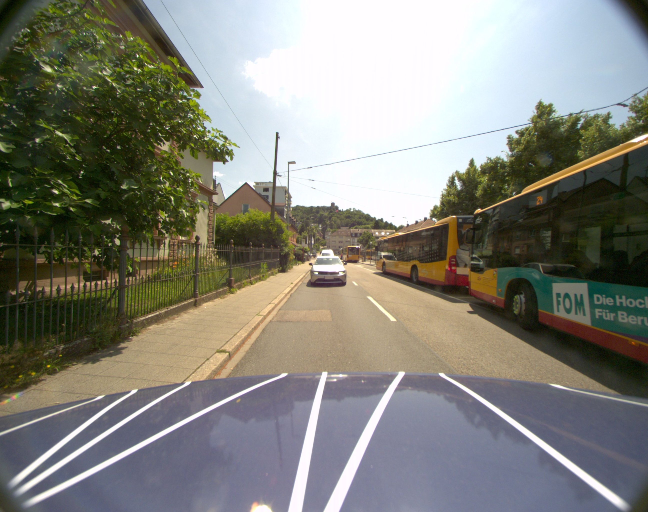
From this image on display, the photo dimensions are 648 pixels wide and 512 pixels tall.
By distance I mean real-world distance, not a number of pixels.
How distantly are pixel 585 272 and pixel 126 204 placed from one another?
24.5 ft

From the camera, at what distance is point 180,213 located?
148 inches

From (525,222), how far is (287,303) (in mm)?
6608

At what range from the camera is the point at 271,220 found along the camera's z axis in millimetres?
16368

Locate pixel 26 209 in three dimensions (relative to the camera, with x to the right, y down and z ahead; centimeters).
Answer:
(-310, -50, 236)

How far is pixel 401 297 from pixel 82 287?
9.11m

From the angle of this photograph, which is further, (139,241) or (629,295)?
(139,241)

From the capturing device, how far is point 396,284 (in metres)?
10.9

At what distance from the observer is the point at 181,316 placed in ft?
16.0

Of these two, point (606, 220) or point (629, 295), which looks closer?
point (629, 295)

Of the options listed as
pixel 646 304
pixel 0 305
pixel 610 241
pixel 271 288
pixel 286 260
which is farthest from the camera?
pixel 286 260

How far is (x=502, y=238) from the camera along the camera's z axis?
18.0 ft

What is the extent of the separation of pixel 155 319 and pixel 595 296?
6858 mm

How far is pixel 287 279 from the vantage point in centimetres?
1341

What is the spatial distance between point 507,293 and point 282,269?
13.1m

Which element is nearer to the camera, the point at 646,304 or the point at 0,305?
the point at 646,304

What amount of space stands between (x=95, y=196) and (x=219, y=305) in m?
3.58

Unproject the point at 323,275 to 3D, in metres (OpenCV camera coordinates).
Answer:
(-0.07, 0.82, 10.93)

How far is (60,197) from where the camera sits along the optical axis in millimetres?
2543

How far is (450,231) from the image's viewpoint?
8448 mm

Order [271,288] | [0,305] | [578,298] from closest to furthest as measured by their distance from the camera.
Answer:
1. [578,298]
2. [0,305]
3. [271,288]

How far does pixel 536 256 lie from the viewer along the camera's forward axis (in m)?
4.51

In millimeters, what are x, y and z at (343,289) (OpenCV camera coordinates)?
(738, 1271, 9298)
